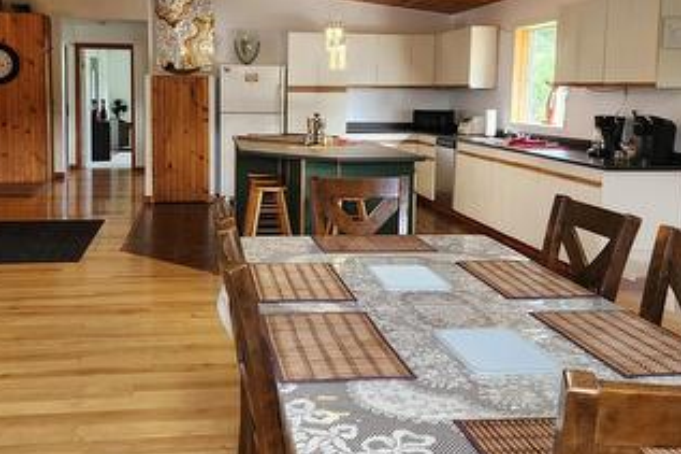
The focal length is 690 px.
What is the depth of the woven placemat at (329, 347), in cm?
146.4
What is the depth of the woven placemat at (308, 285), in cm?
194.8
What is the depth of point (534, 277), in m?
2.02
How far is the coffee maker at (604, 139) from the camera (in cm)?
489.5
